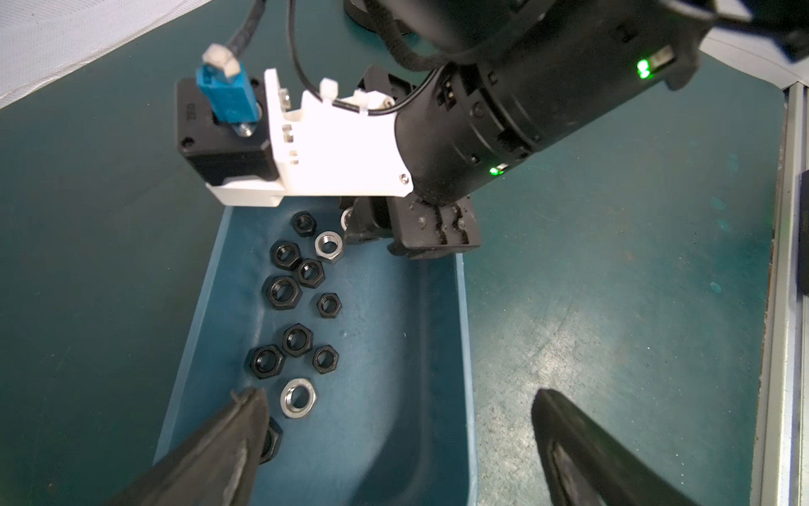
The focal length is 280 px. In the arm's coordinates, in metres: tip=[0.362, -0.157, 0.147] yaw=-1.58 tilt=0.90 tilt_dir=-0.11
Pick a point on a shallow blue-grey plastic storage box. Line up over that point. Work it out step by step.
Shallow blue-grey plastic storage box: at (380, 445)
Spot straight below the gripper: (377, 392)
Gap right in the image ≈ 0.003 m
Gap up in the image ≈ -0.032 m
Image right, in the arm's axes = (cos(yaw), sin(yaw)) = (cos(-1.58), sin(-1.58)) = (-0.009, -1.000)
Image up, in the arm's axes = (-sin(yaw), cos(yaw)) = (1.000, -0.009)
Move = gap right × image right + gap up × image up = 0.003 × (-0.009, -1.000) + (-0.032) × (1.000, -0.009) = (-0.032, -0.003) m
New position = tip + move = (0.362, -0.157) + (-0.032, -0.003) = (0.330, -0.160) m
Length of the move = √((-0.032)² + (-0.003)²) = 0.032 m
Lined up before the move (within 0.02 m)? 0.032 ≥ 0.02, so no
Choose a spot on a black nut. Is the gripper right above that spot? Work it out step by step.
Black nut: at (296, 343)
Spot straight below the gripper: (377, 392)
Gap right in the image ≈ -0.064 m
Gap up in the image ≈ 0.032 m
Image right, in the arm's axes = (cos(yaw), sin(yaw)) = (cos(-1.58), sin(-1.58)) = (-0.009, -1.000)
Image up, in the arm's axes = (-sin(yaw), cos(yaw)) = (1.000, -0.009)
Move = gap right × image right + gap up × image up = -0.064 × (-0.009, -1.000) + 0.032 × (1.000, -0.009) = (0.033, 0.064) m
New position = tip + move = (0.362, -0.157) + (0.033, 0.064) = (0.395, -0.093) m
Length of the move = √(0.033² + 0.064²) = 0.072 m
Lined up (within 0.02 m)? 0.072 ≥ 0.02, so no
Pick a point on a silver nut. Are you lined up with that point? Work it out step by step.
Silver nut: at (330, 238)
Spot straight below the gripper: (377, 392)
Gap right in the image ≈ -0.046 m
Gap up in the image ≈ 0.115 m
Image right, in the arm's axes = (cos(yaw), sin(yaw)) = (cos(-1.58), sin(-1.58)) = (-0.009, -1.000)
Image up, in the arm's axes = (-sin(yaw), cos(yaw)) = (1.000, -0.009)
Move = gap right × image right + gap up × image up = -0.046 × (-0.009, -1.000) + 0.115 × (1.000, -0.009) = (0.115, 0.045) m
New position = tip + move = (0.362, -0.157) + (0.115, 0.045) = (0.477, -0.112) m
Length of the move = √(0.115² + 0.045²) = 0.123 m
Lined up (within 0.02 m)? 0.123 ≥ 0.02, so no
